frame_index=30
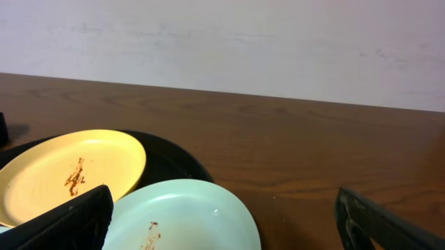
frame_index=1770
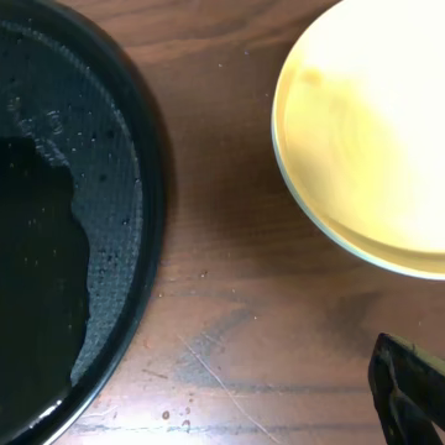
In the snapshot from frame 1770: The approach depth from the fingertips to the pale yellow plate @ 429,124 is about 18.9 centimeters.
